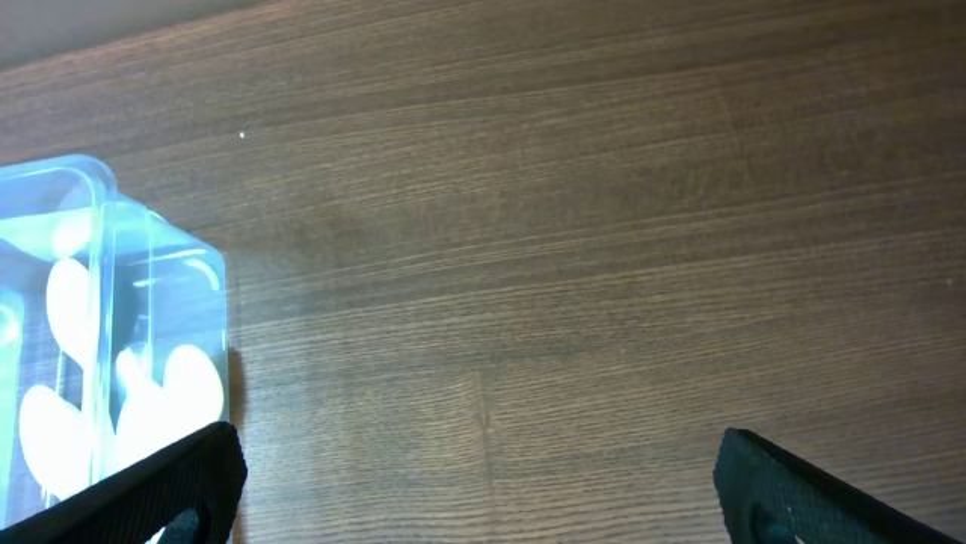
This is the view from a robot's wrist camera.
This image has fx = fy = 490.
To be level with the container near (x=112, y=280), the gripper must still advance 17.6 cm.
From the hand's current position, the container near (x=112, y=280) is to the left.
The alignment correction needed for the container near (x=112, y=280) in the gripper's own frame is 21.0 cm left and 4.9 cm down.
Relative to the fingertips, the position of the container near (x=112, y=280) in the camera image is higher.
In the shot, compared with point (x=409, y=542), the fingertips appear higher.
